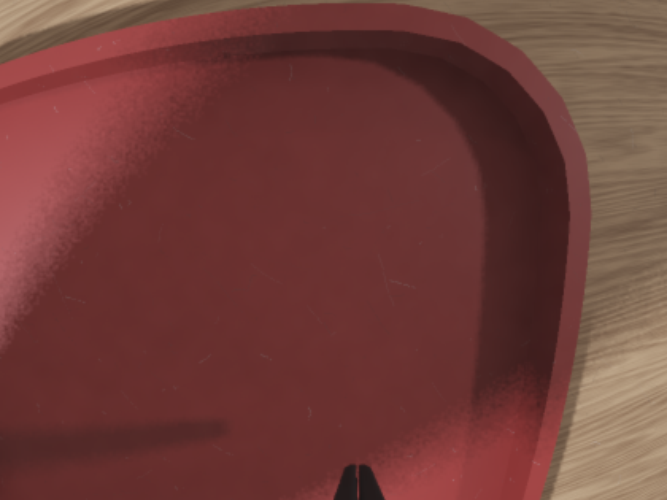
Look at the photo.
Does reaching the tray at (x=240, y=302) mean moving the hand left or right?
left
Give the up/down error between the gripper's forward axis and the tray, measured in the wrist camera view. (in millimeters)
up by 37 millimetres
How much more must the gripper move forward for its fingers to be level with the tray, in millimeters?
36 millimetres
